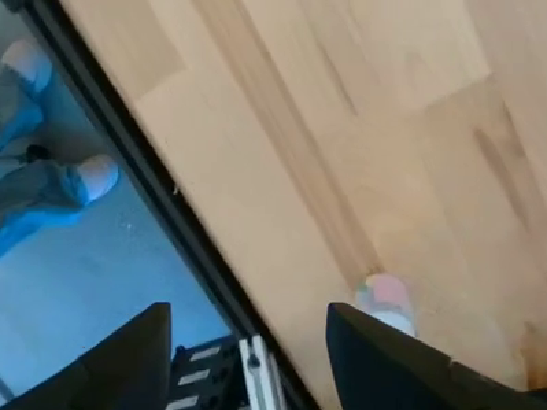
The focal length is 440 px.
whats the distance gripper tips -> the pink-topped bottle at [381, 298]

7.6 inches

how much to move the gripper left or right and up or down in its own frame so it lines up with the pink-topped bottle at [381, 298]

right by 3.7 inches, down by 2.9 inches

